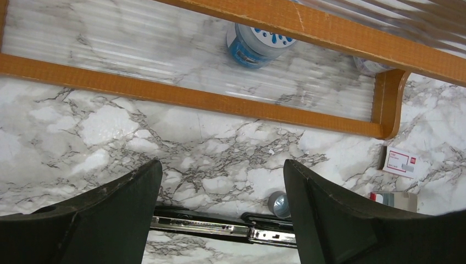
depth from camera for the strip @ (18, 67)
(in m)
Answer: 0.221 m
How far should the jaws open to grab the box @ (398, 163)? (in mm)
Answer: 39 mm
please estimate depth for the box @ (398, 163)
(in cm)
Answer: 37.2 cm
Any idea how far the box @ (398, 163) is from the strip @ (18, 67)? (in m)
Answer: 0.497 m
